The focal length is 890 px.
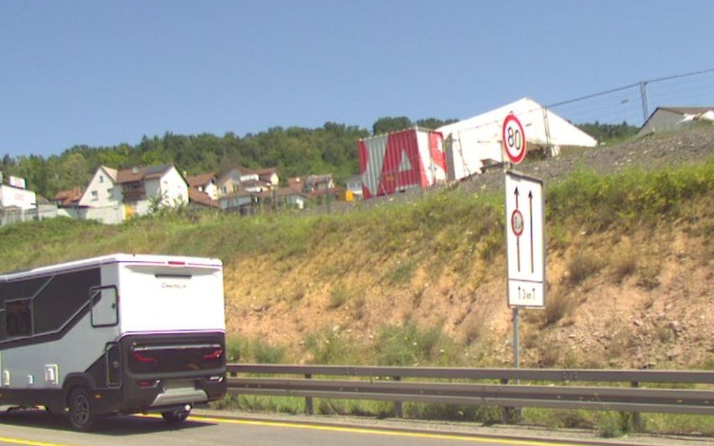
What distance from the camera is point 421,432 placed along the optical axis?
41.6ft

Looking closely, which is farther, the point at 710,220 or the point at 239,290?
the point at 710,220

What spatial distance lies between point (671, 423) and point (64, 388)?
933 centimetres

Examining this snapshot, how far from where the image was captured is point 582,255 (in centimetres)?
1950

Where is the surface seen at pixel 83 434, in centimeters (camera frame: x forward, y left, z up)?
(1377, 436, -328)

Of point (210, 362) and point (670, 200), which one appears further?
point (670, 200)

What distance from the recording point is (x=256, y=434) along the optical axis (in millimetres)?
13327

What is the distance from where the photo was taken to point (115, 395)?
1301 centimetres

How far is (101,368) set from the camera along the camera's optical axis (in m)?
13.5

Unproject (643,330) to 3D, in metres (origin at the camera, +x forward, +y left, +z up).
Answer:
(16.93, -5.46, -1.99)

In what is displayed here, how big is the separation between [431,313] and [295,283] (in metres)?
6.17

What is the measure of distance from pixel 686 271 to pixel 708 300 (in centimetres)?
103

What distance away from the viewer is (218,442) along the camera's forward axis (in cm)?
1232

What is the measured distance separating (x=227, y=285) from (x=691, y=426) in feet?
23.5

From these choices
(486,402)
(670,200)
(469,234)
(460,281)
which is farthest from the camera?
(469,234)

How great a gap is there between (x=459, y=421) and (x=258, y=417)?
393cm

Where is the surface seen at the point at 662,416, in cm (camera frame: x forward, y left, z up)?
(1189, -413, -254)

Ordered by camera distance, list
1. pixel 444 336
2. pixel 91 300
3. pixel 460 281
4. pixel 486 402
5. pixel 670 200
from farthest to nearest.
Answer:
pixel 460 281 → pixel 670 200 → pixel 444 336 → pixel 91 300 → pixel 486 402

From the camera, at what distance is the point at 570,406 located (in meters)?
11.9

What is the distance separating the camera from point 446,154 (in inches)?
1610

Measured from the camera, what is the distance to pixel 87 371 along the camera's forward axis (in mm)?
13691

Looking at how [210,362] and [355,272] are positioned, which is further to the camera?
[355,272]

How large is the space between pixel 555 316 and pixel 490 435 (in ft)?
22.5
